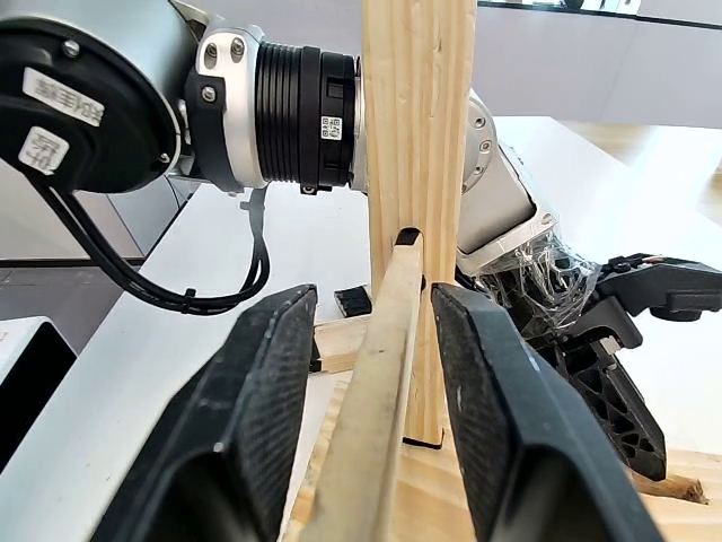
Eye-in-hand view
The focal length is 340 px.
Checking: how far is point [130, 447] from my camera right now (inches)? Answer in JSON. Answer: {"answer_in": 8.2}
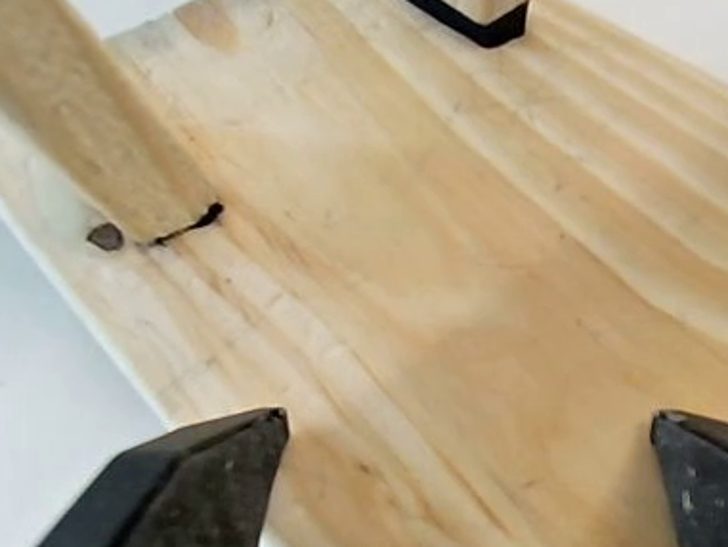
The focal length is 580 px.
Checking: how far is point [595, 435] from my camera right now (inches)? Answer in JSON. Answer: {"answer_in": 3.7}
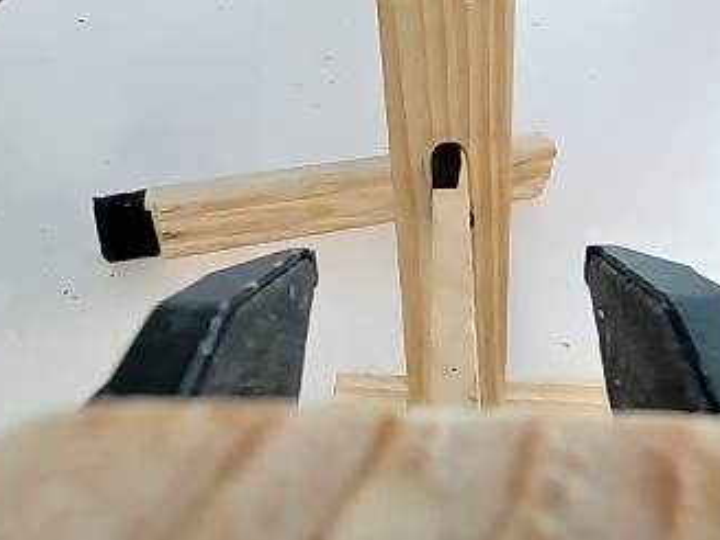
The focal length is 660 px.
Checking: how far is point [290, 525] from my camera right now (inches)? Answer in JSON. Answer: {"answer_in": 2.2}
